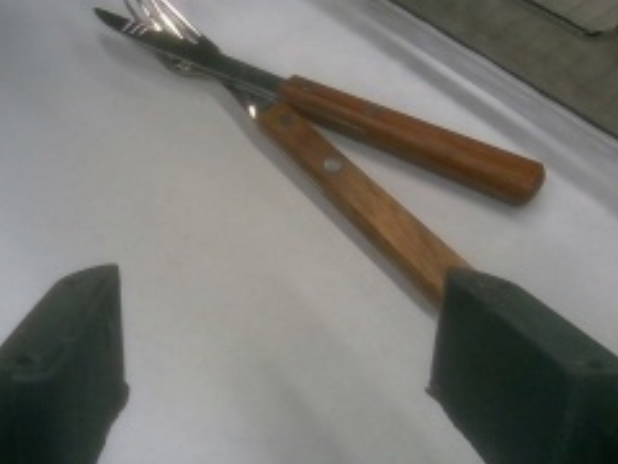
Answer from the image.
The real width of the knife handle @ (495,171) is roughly 1.4 centimeters.
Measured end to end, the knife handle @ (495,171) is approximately 9.5 centimeters.
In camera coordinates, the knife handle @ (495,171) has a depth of 18.2 centimeters.
